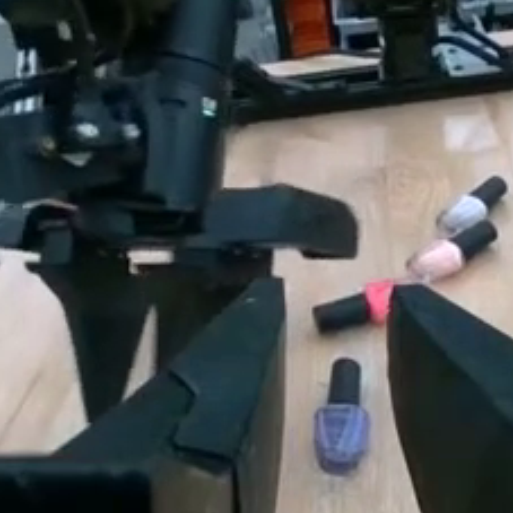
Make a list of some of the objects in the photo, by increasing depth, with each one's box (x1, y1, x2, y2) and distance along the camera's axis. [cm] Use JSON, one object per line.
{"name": "purple nail polish bottle", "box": [314, 357, 371, 475], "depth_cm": 33.5}
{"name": "pink nail polish bottle", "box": [407, 221, 497, 282], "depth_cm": 44.4}

